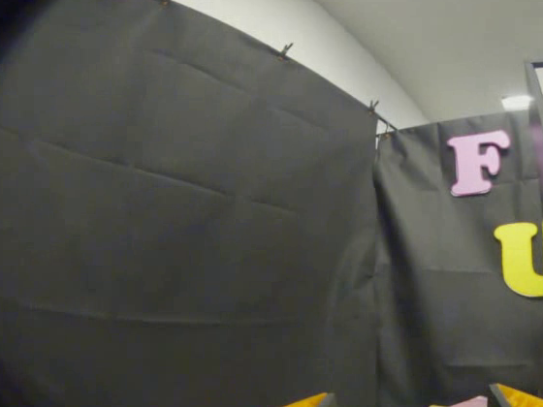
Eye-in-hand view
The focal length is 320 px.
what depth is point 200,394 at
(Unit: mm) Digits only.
640
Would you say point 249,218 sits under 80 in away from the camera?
Yes
